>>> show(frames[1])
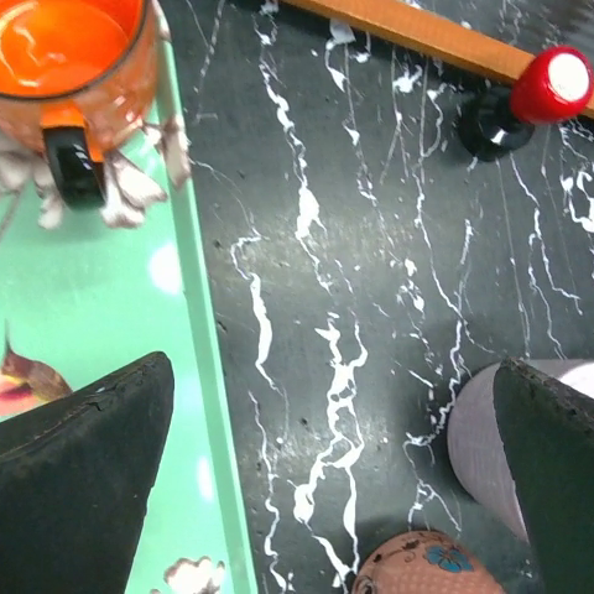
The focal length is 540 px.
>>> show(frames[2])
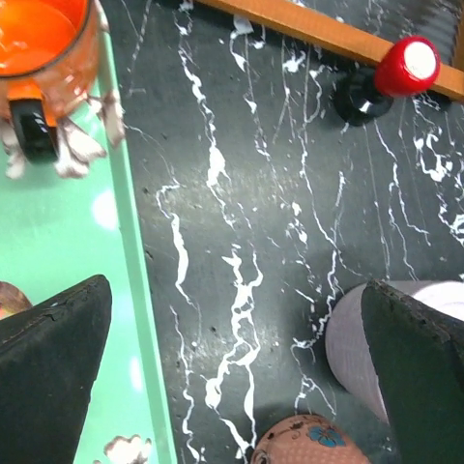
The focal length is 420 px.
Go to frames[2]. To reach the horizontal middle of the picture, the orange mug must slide right.
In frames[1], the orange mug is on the left.
